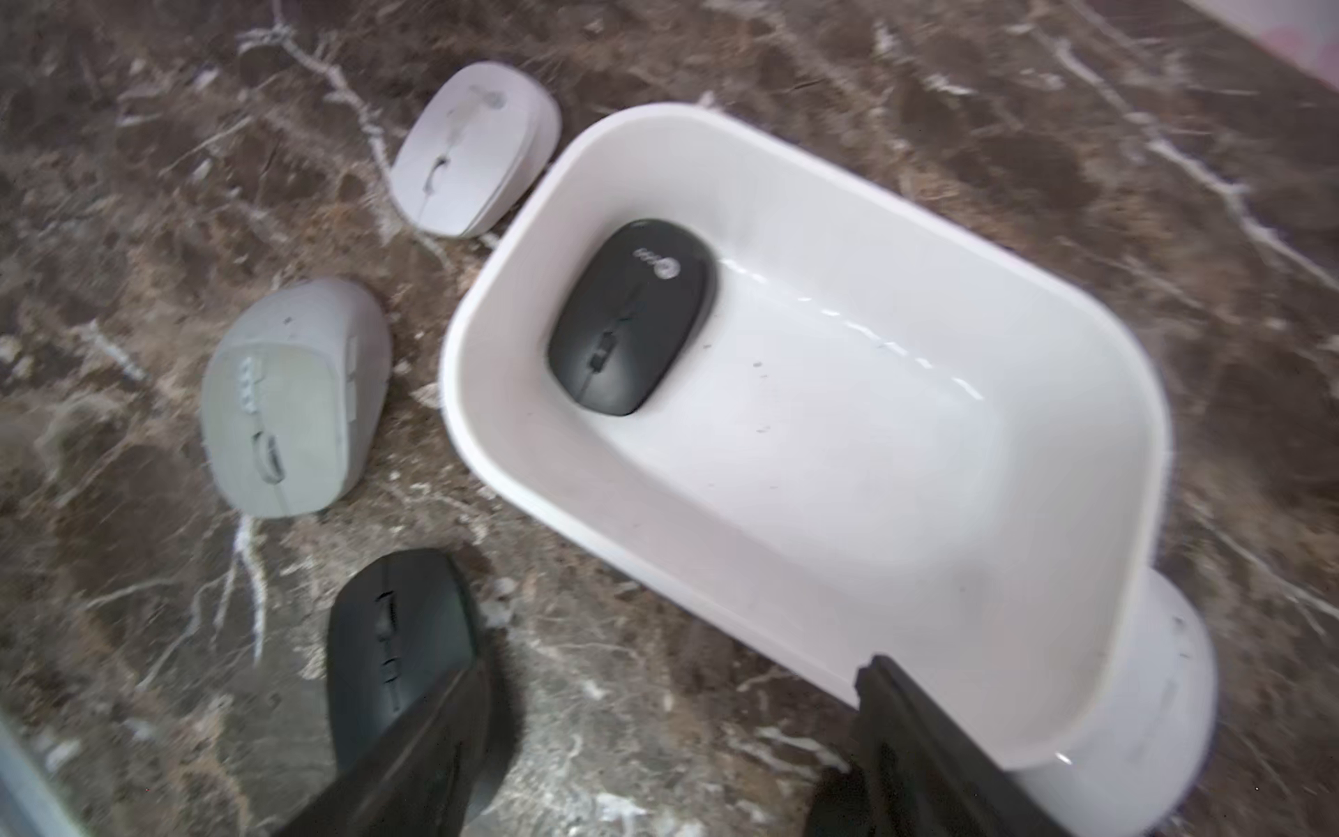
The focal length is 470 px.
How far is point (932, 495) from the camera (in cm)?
22.5
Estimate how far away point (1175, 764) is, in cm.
17.5
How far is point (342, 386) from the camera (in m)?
0.193
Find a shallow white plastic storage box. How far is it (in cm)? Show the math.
Location: (796, 181)
Endpoints: (504, 236), (1208, 635)
Span in pixels = √((1208 - 504)² + (635 - 236)²) = 809 px
True span ≈ 32.7 cm
Distance = focal length × true span / span in pixels = 470 × 32.7 / 809 = 19.0 cm
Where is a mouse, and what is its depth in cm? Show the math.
Location: (632, 317)
Endpoints: (572, 398), (688, 231)
Span in pixels = √((688 - 572)² + (398 - 231)²) = 203 px
True span ≈ 9.1 cm
Distance = focal length × true span / span in pixels = 470 × 9.1 / 203 = 21.1 cm
